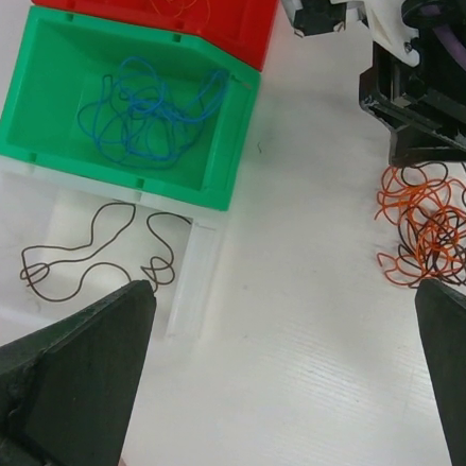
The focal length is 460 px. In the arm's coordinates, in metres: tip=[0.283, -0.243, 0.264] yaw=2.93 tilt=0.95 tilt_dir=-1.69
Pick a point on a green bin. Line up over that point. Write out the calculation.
Green bin: at (228, 154)
Going straight down, the gripper lands at: (325, 269)
Offset right in the image ≈ -0.076 m
Offset up in the image ≈ 0.096 m
Image right, in the arm's axes = (cos(yaw), sin(yaw)) = (cos(2.93), sin(2.93)) = (-0.978, 0.210)
Image up, in the arm's axes = (-sin(yaw), cos(yaw)) = (-0.210, -0.978)
Move = offset right × image right + offset up × image up = -0.076 × (-0.978, 0.210) + 0.096 × (-0.210, -0.978) = (0.054, -0.110) m
Target = tip + move = (0.283, -0.243) + (0.054, -0.110) = (0.337, -0.353) m
Length of the move = √(0.054² + (-0.110)²) = 0.123 m
Lined up before moving (within 0.02 m)? 0.123 ≥ 0.02, so no
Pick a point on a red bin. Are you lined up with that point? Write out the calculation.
Red bin: at (152, 21)
Going straight down, the gripper lands at: (325, 269)
Offset right in the image ≈ -0.122 m
Offset up in the image ≈ 0.188 m
Image right, in the arm's axes = (cos(yaw), sin(yaw)) = (cos(2.93), sin(2.93)) = (-0.978, 0.210)
Image up, in the arm's axes = (-sin(yaw), cos(yaw)) = (-0.210, -0.978)
Move = offset right × image right + offset up × image up = -0.122 × (-0.978, 0.210) + 0.188 × (-0.210, -0.978) = (0.080, -0.209) m
Target = tip + move = (0.283, -0.243) + (0.080, -0.209) = (0.363, -0.452) m
Length of the move = √(0.080² + (-0.209)²) = 0.224 m
Lined up (within 0.02 m)? 0.224 ≥ 0.02, so no
